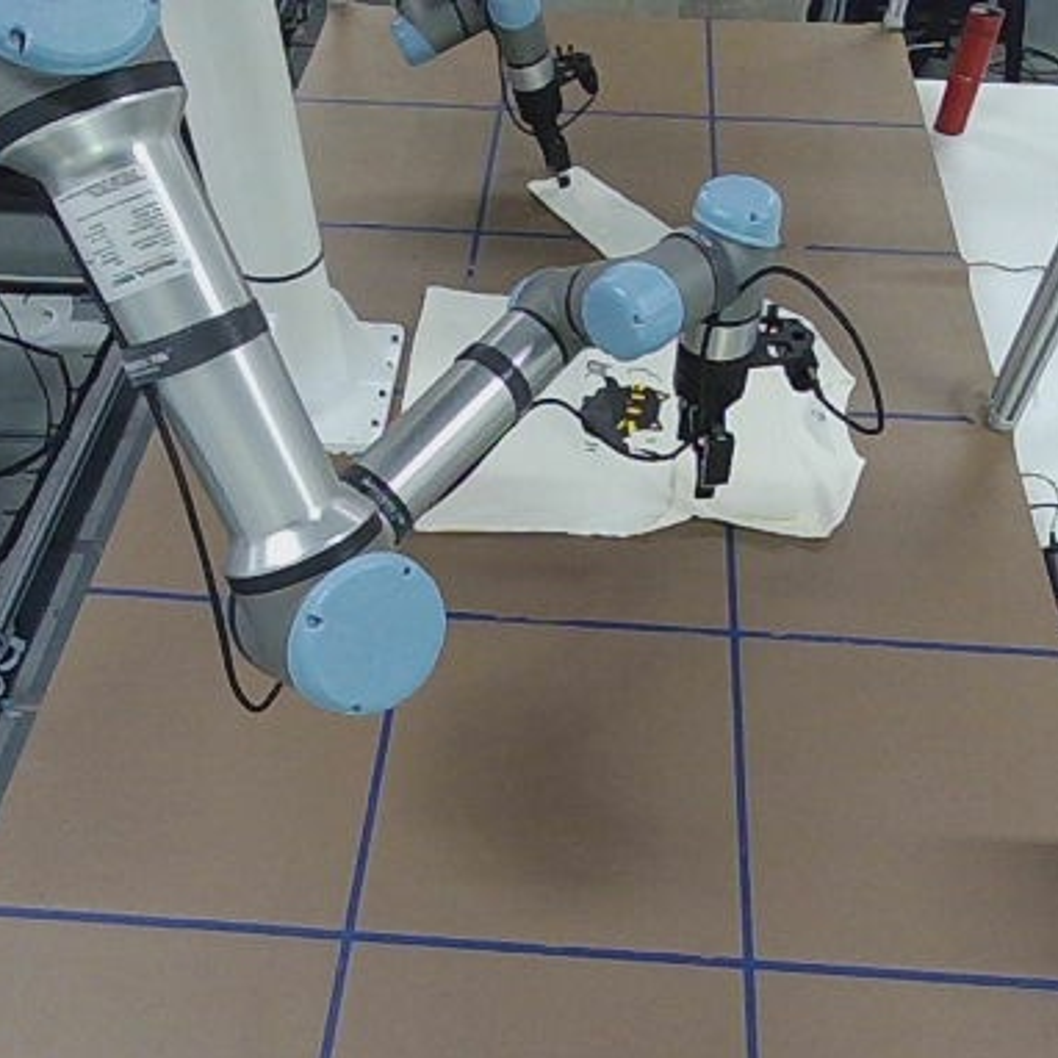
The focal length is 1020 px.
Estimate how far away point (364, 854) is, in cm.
107.0
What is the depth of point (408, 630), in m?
0.716
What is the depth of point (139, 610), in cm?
125.4
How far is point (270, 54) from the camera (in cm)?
108.0
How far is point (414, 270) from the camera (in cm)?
164.7
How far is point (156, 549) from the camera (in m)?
1.315
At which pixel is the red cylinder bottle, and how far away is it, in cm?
(979, 40), 194.4 cm
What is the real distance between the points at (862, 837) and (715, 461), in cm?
42.7
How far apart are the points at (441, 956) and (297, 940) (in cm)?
14.5
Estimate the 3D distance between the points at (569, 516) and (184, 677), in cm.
51.7
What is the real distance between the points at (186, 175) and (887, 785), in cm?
89.1
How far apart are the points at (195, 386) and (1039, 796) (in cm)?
95.2
